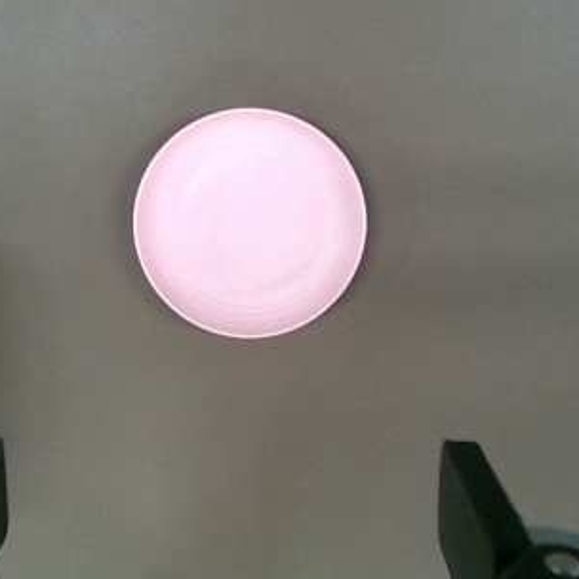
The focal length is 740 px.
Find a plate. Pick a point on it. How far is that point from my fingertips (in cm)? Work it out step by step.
Where the fingertips would meet: pixel (222, 485), depth: about 16.4 cm
Plate: pixel (252, 221), depth: about 66.0 cm
Ahead = object depth - fingertip depth = 66.0 - 16.4 = 49.6 cm
Right of the fingertips: about -0.4 cm
Down from the fingertips: about -4.8 cm
Straight-line distance = sqrt(ahead^2 + right^2 + down^2) = sqrt(49.6^2 + (-0.4)^2 + (-4.8)^2) = 49.8 cm
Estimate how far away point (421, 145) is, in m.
0.653
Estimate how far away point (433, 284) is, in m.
0.673
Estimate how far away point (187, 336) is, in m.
0.679
